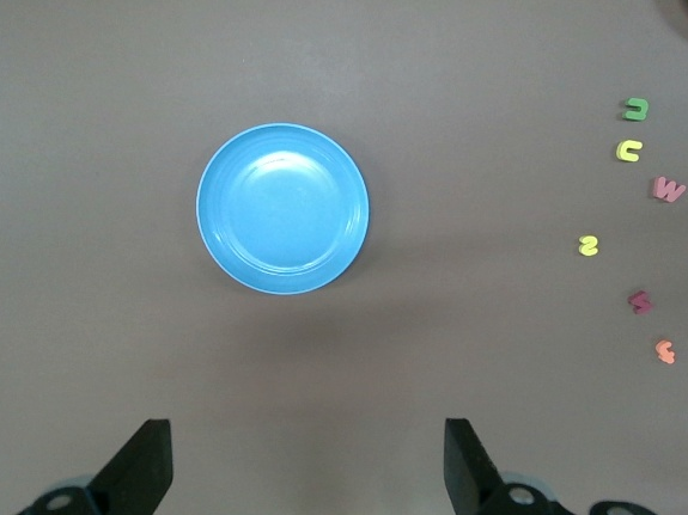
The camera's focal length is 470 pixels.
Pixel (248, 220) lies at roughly 546 mm from the camera.
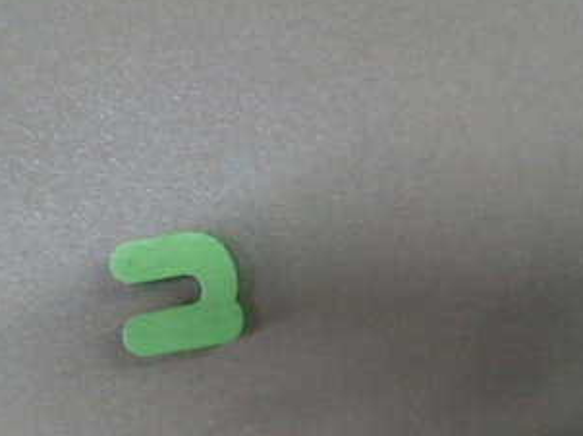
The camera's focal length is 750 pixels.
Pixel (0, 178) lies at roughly 154 mm from the camera.
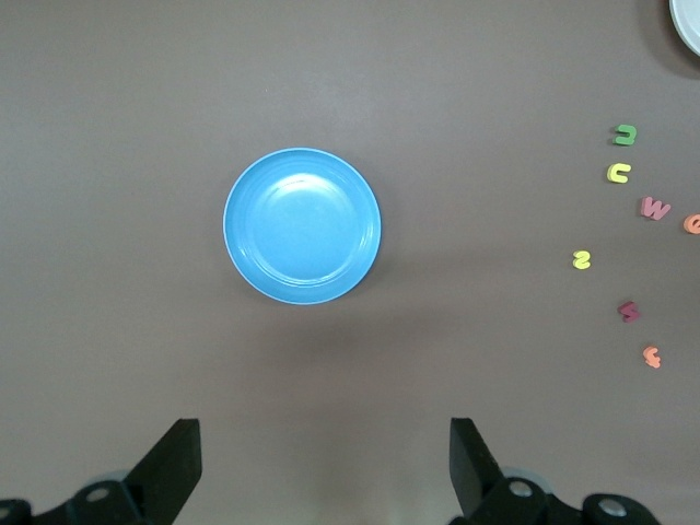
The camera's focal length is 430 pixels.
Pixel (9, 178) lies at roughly 536 mm from the camera.
